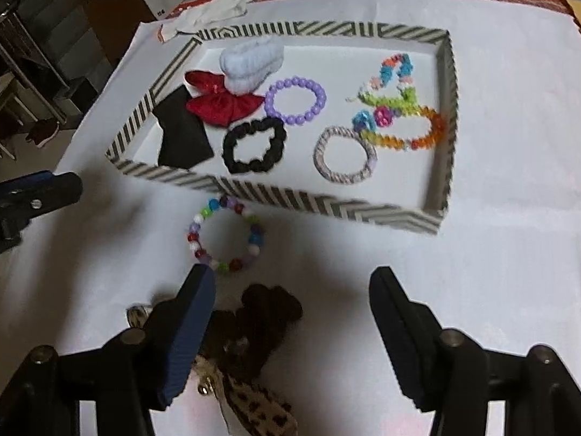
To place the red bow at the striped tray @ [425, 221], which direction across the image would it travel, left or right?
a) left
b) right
b)
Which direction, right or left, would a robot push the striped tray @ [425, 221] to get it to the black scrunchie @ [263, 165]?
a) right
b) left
b)
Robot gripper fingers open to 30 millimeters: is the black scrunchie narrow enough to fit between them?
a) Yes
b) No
b)
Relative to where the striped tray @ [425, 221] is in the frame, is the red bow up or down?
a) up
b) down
a)
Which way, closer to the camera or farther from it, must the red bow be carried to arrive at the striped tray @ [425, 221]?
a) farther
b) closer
b)
